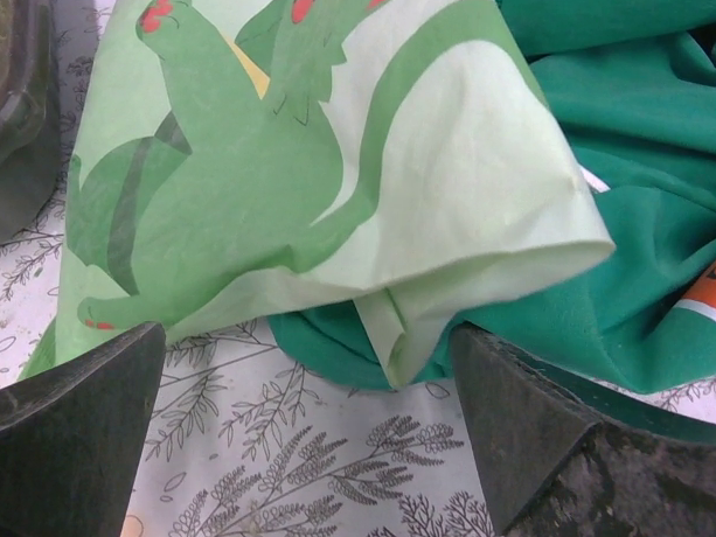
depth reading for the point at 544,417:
3.7 inches.
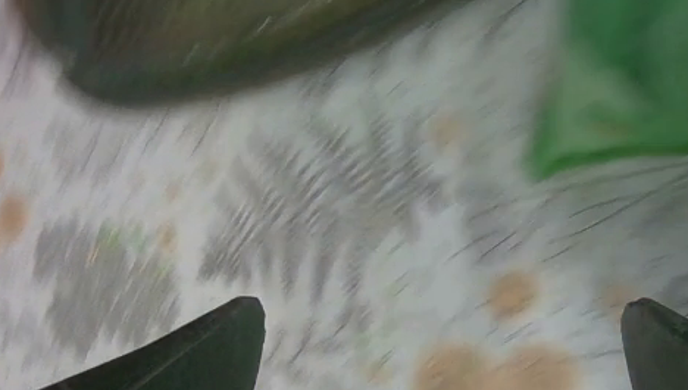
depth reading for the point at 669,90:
7.6 inches.
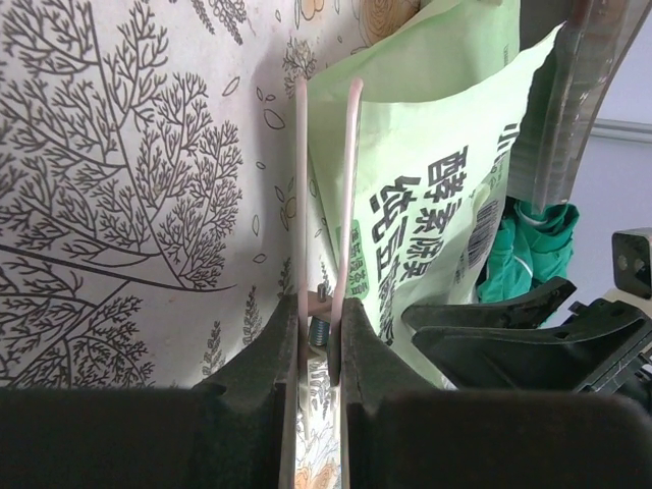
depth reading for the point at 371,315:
8.5 inches.
